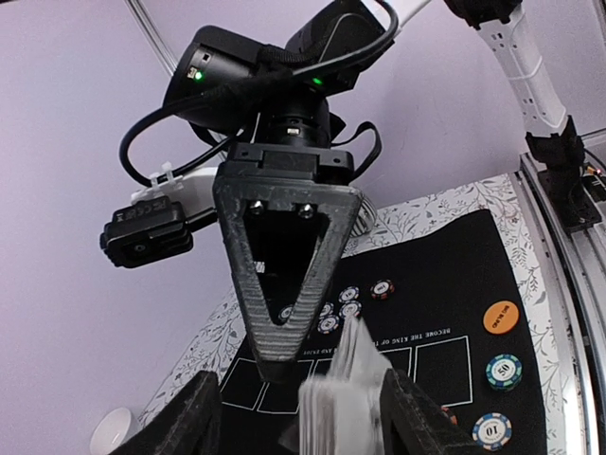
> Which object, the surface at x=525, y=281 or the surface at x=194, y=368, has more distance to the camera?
The surface at x=194, y=368
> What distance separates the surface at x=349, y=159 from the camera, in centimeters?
15.7 centimeters
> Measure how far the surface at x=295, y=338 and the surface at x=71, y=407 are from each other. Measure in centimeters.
59.8 centimeters
